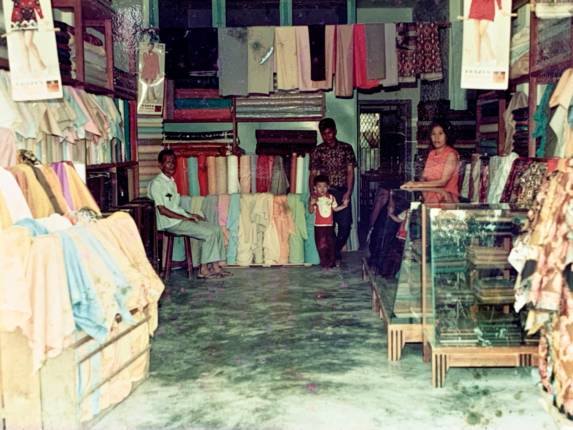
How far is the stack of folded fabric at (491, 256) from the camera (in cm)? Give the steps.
Endpoints: (466, 257), (507, 257)
Actual size: about 23.8 cm
Size in pixels = 507 - 466 = 41 px
Focal length: about 670 px
Distance = focal length * actual size / size in pixels = 670 * 23.8 / 41 = 388.9 cm
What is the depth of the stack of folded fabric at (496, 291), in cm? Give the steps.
Endpoints: (474, 289), (513, 289)
Actual size: about 23.0 cm
Size in pixels = 513 - 474 = 39 px
Distance = focal length * actual size / size in pixels = 670 * 23.0 / 39 = 395.1 cm
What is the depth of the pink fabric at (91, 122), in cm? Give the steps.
Endpoints: (70, 87), (96, 136)
Actual size: about 46.1 cm
Size in pixels = sqrt((96 - 70)^2 + (136 - 87)^2) = 55 px
Distance = focal length * actual size / size in pixels = 670 * 46.1 / 55 = 561.6 cm
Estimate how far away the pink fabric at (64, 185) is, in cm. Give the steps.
Endpoints: (54, 162), (73, 209)
Actual size: about 30.8 cm
Size in pixels = sqrt((73 - 54)^2 + (209 - 162)^2) = 51 px
Distance = focal length * actual size / size in pixels = 670 * 30.8 / 51 = 404.6 cm
